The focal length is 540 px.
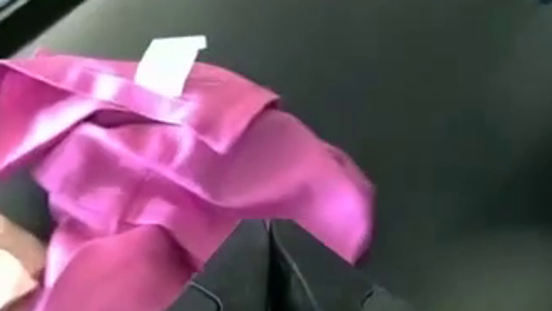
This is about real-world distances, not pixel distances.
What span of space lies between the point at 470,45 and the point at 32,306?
1.011 ft

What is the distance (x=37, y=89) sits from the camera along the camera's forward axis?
28.4 centimetres

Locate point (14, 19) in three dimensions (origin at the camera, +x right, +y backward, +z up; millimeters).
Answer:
(-203, -400, 106)

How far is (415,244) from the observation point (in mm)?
300

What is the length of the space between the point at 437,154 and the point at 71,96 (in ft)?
0.689

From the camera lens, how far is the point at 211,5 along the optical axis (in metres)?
0.405

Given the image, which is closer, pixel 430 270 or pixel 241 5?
pixel 430 270

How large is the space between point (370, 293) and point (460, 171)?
0.264 metres

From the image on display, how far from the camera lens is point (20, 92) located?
285mm

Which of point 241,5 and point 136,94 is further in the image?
point 241,5

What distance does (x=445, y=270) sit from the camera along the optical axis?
292 millimetres

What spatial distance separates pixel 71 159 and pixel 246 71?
14.4cm

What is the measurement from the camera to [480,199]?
1.020 ft

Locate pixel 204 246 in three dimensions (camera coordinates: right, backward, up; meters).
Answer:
(-0.036, -0.268, -0.045)

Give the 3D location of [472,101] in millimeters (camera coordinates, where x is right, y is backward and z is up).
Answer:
(119, -345, 33)

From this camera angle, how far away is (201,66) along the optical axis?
284 millimetres

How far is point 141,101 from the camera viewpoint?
0.270m

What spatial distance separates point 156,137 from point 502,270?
0.621 ft

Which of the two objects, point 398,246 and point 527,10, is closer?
point 398,246

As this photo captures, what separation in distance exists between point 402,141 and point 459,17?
110mm

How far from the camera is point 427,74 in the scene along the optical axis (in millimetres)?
358
